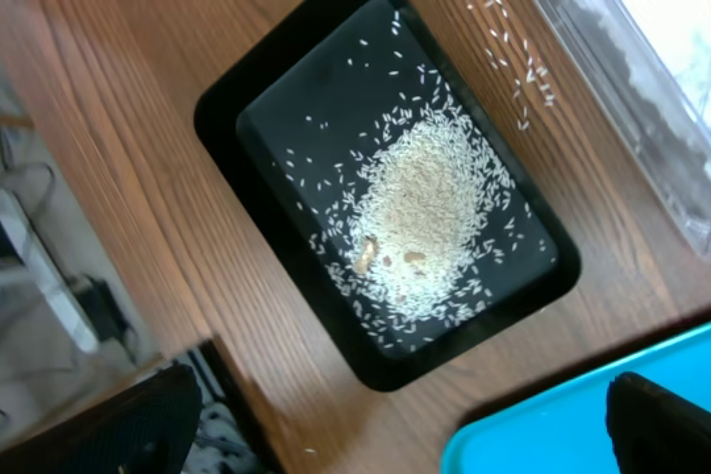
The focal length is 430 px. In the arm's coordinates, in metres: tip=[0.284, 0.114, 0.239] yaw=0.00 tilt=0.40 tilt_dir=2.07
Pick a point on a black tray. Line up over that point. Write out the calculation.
Black tray: pixel (267, 132)
Where the gripper would land: (466, 249)
Gap right in the image ~ -0.168 m
Gap up in the image ~ 0.093 m
Image right, in the arm's axes = (cos(yaw), sin(yaw)) = (cos(0.00), sin(0.00)) = (1.000, 0.000)
Image up, in the arm's axes = (-sin(yaw), cos(yaw)) = (0.000, 1.000)
Move = gap right * image right + gap up * image up = -0.168 * (1.000, 0.000) + 0.093 * (0.000, 1.000) = (-0.168, 0.093) m
New position = tip + move = (0.284, 0.114) + (-0.168, 0.093) = (0.116, 0.207) m
Length of the move = sqrt((-0.168)**2 + 0.093**2) = 0.192 m
Already lined up (within 0.02 m)? 0.192 >= 0.02, so no
